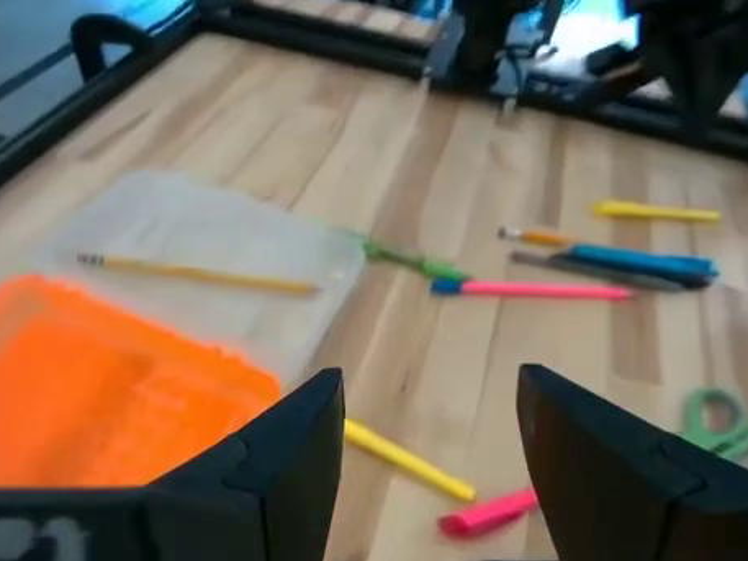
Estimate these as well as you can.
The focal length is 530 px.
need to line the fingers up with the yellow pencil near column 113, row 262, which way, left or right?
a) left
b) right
a) left
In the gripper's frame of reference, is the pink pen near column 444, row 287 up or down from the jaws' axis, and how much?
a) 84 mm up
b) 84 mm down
b) 84 mm down
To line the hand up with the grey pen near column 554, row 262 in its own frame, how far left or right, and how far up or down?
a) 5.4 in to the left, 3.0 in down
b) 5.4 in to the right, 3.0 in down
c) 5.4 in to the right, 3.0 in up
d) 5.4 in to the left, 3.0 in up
b) 5.4 in to the right, 3.0 in down
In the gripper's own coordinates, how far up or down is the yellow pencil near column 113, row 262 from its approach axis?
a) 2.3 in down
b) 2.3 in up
a) 2.3 in down
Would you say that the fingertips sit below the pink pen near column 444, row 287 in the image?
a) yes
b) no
a) yes
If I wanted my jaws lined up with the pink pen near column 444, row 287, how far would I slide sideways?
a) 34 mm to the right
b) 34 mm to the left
a) 34 mm to the right
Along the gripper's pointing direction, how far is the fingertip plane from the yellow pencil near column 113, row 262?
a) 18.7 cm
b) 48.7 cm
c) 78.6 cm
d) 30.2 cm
d) 30.2 cm
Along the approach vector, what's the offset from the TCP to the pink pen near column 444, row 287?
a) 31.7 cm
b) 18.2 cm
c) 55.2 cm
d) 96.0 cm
a) 31.7 cm
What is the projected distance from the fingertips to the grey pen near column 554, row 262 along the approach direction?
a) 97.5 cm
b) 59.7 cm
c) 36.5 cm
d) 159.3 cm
c) 36.5 cm
